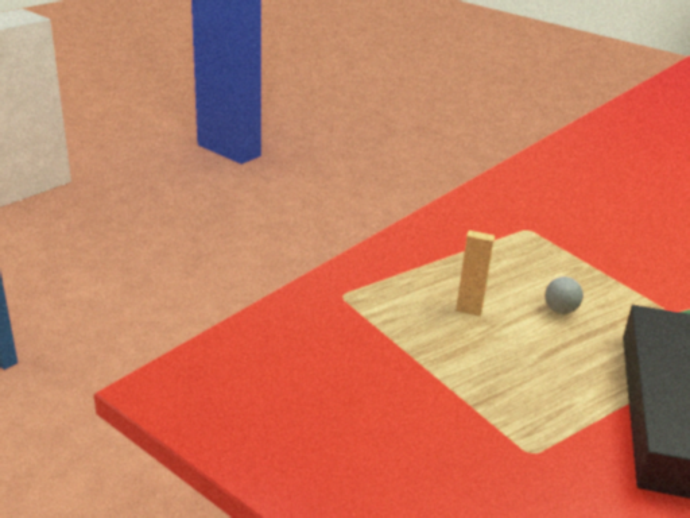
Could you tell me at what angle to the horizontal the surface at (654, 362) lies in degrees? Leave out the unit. 0
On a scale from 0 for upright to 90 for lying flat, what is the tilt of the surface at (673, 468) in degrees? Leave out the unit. 0
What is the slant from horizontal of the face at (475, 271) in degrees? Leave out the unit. 90
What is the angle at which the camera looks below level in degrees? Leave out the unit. 31
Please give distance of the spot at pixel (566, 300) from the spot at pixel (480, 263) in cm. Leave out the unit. 11
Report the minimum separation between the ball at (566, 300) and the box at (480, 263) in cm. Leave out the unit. 7
